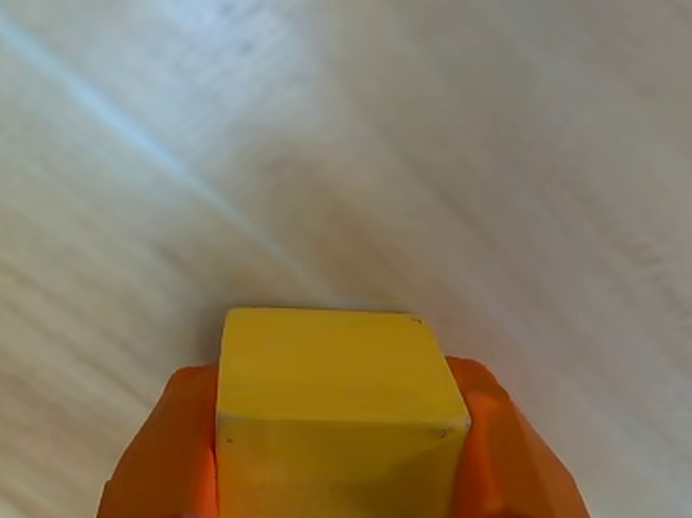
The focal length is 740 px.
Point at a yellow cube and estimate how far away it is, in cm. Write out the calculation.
Position in the image: (341, 405)
Edges: (218, 435), (462, 444)
Span in pixels = √((462 - 218)² + (444 - 435)²) = 244 px
Real span ≈ 3.8 cm
Distance = focal length · real span / span in pixels = 740 · 3.8 / 244 = 11.5 cm
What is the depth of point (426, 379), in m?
0.12
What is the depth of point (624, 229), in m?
0.14
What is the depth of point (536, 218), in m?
0.14
